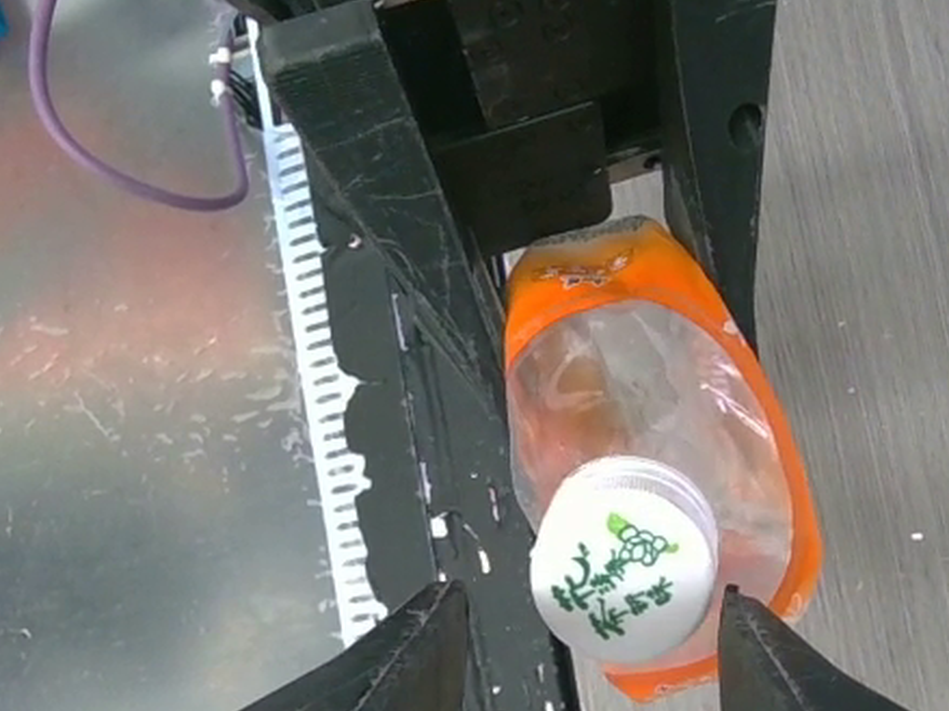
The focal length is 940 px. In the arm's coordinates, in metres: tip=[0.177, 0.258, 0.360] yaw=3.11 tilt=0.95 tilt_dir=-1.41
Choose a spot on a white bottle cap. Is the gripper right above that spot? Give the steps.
White bottle cap: at (623, 554)
Spot straight below the gripper: (587, 603)
Offset right in the picture ~ 0.007 m
Offset up in the picture ~ 0.008 m
Picture right, in the arm's axes = (cos(yaw), sin(yaw)) = (cos(3.11), sin(3.11)) = (-1.000, 0.032)
Picture up, in the arm's axes = (-sin(yaw), cos(yaw)) = (-0.032, -1.000)
Move = offset right * picture right + offset up * picture up = 0.007 * (-1.000, 0.032) + 0.008 * (-0.032, -1.000) = (-0.007, -0.008) m
New position = tip + move = (0.177, 0.258) + (-0.007, -0.008) = (0.170, 0.250) m
Length of the move = sqrt((-0.007)**2 + (-0.008)**2) = 0.011 m
Lined up (within 0.02 m)? 0.011 < 0.02, so yes
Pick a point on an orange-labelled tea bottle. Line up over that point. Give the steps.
Orange-labelled tea bottle: at (591, 310)
Spot straight below the gripper: (587, 603)
Offset right in the picture ~ -0.010 m
Offset up in the picture ~ 0.057 m
Picture right, in the arm's axes = (cos(yaw), sin(yaw)) = (cos(3.11), sin(3.11)) = (-1.000, 0.032)
Picture up, in the arm's axes = (-sin(yaw), cos(yaw)) = (-0.032, -1.000)
Move = offset right * picture right + offset up * picture up = -0.010 * (-1.000, 0.032) + 0.057 * (-0.032, -1.000) = (0.008, -0.057) m
New position = tip + move = (0.177, 0.258) + (0.008, -0.057) = (0.185, 0.201) m
Length of the move = sqrt(0.008**2 + (-0.057)**2) = 0.058 m
Lined up already (within 0.02 m)? 0.058 >= 0.02, so no
